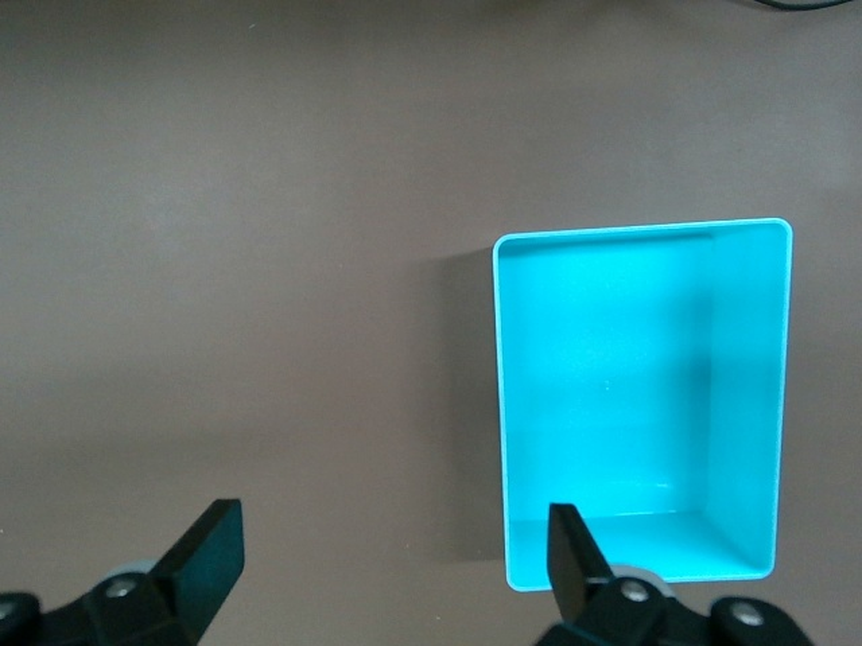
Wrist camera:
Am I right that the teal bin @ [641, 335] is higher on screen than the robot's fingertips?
yes

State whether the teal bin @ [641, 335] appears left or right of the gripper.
right

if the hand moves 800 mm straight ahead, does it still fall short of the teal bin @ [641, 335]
no

